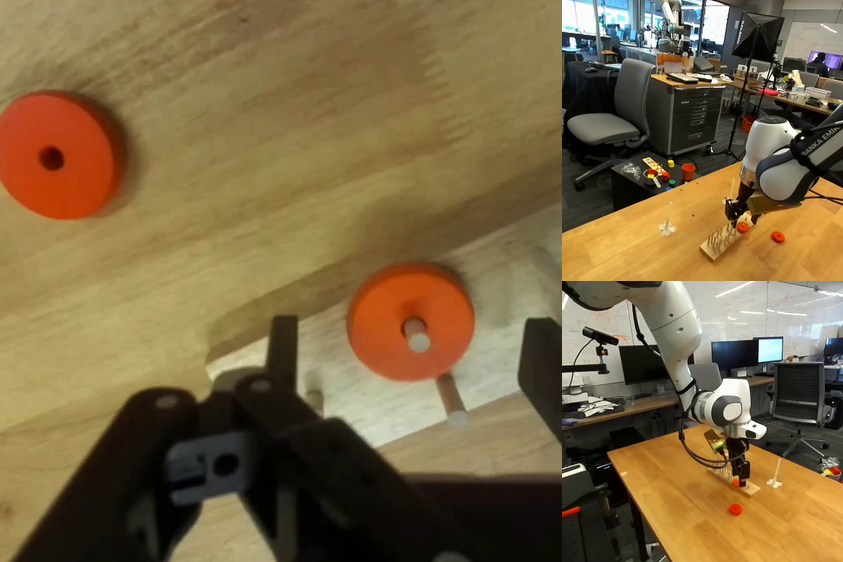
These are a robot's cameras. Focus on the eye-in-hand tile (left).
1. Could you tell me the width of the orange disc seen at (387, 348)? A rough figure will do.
38 mm.
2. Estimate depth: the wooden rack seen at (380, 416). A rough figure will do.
194 mm.
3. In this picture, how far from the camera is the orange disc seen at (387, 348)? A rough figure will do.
176 mm.
